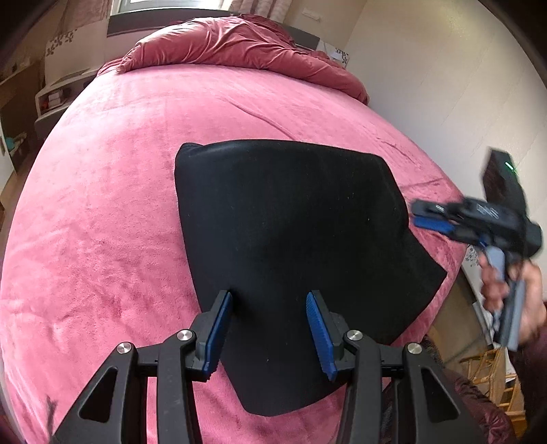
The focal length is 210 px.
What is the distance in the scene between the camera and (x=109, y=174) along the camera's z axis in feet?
0.73

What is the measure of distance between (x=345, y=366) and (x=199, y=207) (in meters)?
0.14

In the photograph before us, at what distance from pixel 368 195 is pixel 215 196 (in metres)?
0.17

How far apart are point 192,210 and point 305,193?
0.09 m

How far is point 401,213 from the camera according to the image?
0.24 m

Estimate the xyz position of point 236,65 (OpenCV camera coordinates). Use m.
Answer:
(-0.167, -0.910, 0.816)

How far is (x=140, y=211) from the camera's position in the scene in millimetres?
204

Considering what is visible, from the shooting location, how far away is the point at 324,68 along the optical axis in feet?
3.33

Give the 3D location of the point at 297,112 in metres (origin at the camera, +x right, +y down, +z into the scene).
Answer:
(0.085, -0.371, 0.536)

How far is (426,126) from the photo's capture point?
4.123 feet

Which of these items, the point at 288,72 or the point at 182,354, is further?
the point at 288,72

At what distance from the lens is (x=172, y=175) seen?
251mm

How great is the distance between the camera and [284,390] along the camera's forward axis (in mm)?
117

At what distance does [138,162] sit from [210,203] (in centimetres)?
20.3

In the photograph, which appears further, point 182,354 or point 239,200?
point 239,200

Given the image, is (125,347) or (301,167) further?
(301,167)

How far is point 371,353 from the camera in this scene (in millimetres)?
63

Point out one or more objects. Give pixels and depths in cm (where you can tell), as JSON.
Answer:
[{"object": "wicker chair", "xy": [492, 369]}, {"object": "pink bed", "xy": [103, 205], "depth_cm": 19.2}, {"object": "rumpled dark pink duvet", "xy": [232, 44]}, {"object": "white wall", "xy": [444, 85]}]
